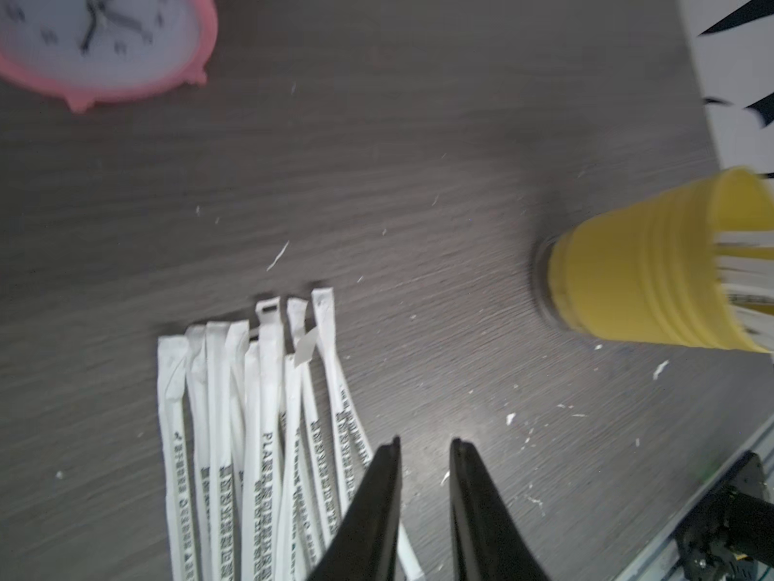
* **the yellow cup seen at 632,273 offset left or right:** Right 15 cm.
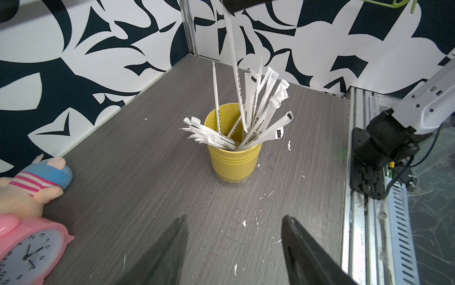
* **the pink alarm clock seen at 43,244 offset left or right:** Left 33 cm.
